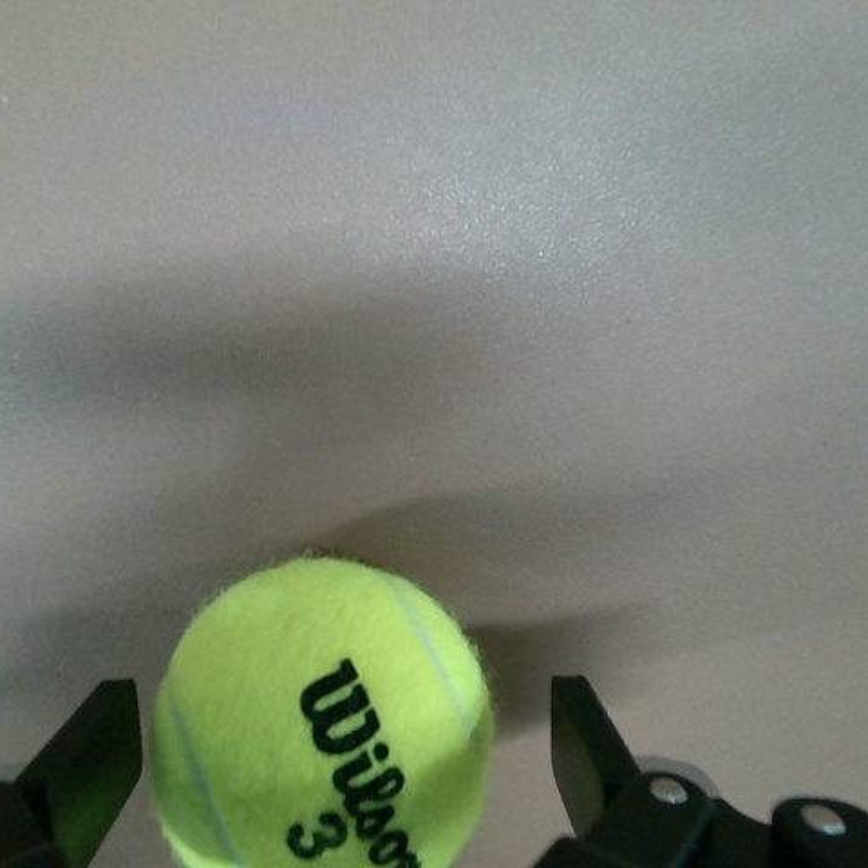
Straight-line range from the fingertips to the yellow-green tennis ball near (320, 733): 4.2 centimeters.
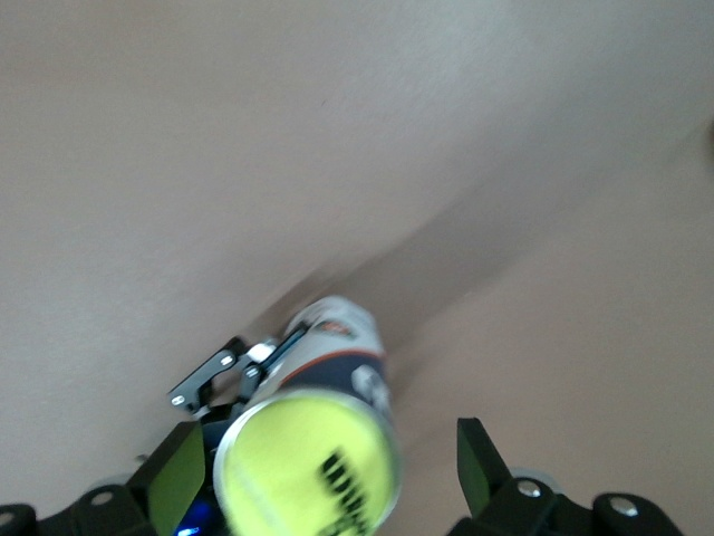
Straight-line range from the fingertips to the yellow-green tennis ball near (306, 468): 2.8 centimeters.
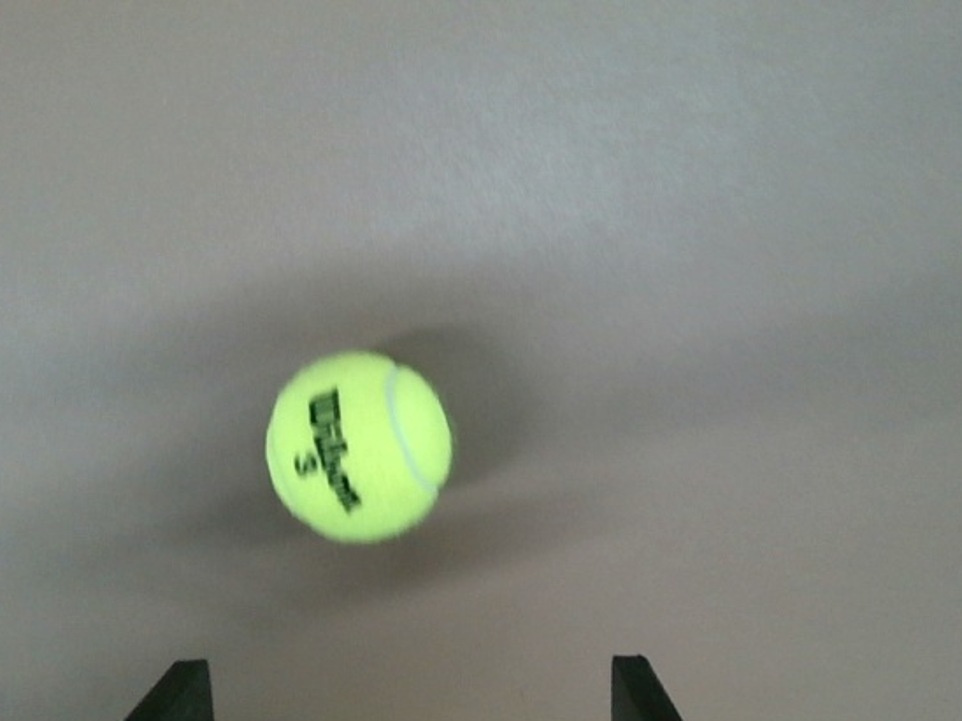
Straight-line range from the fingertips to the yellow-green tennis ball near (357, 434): 9.5 centimeters.
